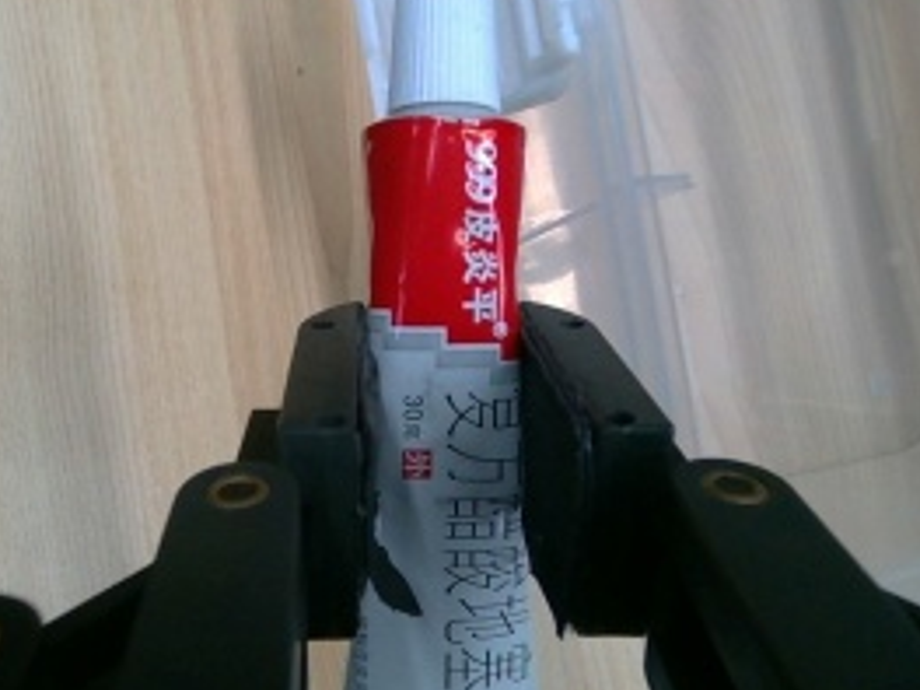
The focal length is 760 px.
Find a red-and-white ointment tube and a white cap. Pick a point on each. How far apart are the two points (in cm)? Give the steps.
Red-and-white ointment tube: at (439, 674), depth ~ 8.7 cm
White cap: at (446, 50), depth ~ 9.0 cm
Difference in the image plane ~ 7.2 cm
Depth difference = 9.0 - 8.7 = 0.3 cm
Total distance = sqrt(difference in the image plane**2 + depth difference**2) = sqrt(7.2**2 + 0.3**2) = 7.2 cm
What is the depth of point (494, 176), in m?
0.089
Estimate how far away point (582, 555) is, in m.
0.075
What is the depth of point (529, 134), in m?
0.260
